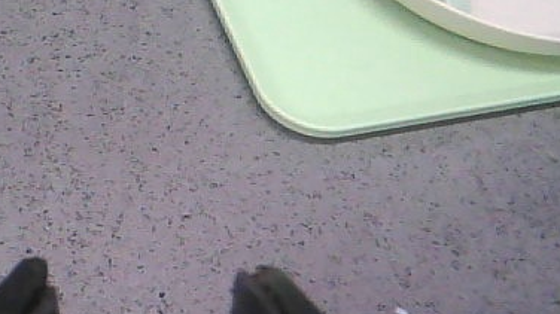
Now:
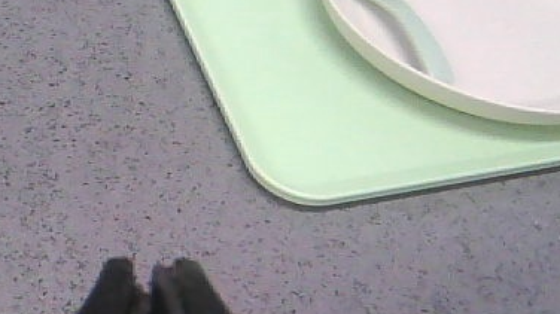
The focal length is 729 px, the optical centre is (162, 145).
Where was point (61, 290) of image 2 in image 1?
[67, 221]
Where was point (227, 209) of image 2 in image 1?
[235, 140]
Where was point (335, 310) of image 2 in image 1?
[345, 242]
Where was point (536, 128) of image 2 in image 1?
[555, 60]
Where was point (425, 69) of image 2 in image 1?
out of view
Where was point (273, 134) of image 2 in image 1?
[283, 65]
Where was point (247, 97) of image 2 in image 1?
[257, 27]
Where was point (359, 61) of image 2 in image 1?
out of view
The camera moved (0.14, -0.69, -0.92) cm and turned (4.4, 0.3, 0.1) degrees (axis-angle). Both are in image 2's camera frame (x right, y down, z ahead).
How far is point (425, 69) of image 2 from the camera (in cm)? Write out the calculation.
In image 1: out of view, so can't triangulate
Depth by eye ≈ 43.7 cm
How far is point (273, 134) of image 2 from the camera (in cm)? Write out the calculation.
In image 1: (283, 65)
Lens distortion: small
Without the rotation = (283, 65) rotated by (-4.4, -0.3, -0.1) degrees = (278, 121)
Shift in y = 121 - 134 = -13 px
Pixels from centre = 121 - 145 = -24 px
Depth = (focal length · move down - pixels from centre · move ahead) / shift = (729 · (-0.69) - (-24) · (-0.92)) / (-13) = (-503.01 - 22.08) / (-13) = -525.09 / (-13) = 40.4 cm
